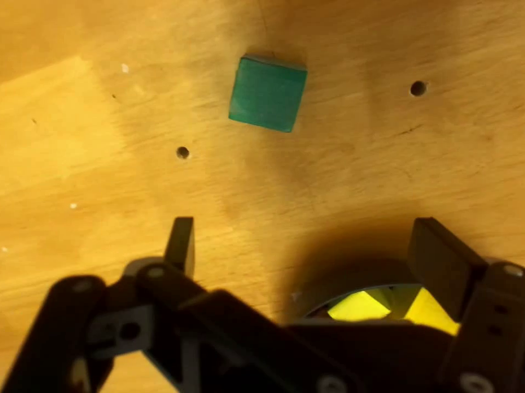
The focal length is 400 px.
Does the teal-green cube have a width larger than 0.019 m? yes
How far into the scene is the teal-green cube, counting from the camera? roughly 0.230 m
